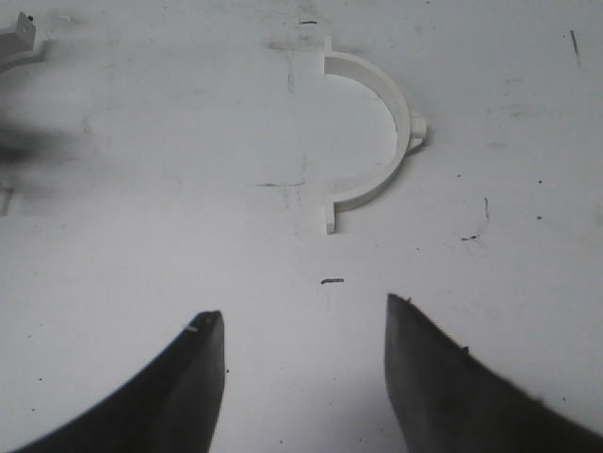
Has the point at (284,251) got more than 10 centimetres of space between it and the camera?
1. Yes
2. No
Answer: 1. Yes
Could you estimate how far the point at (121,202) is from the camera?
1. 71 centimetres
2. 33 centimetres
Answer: 2. 33 centimetres
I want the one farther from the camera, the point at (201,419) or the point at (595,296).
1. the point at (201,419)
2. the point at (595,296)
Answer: 2. the point at (595,296)
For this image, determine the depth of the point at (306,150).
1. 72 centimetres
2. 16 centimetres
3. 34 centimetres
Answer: 3. 34 centimetres
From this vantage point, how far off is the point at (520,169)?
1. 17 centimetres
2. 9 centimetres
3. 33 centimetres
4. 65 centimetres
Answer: 3. 33 centimetres
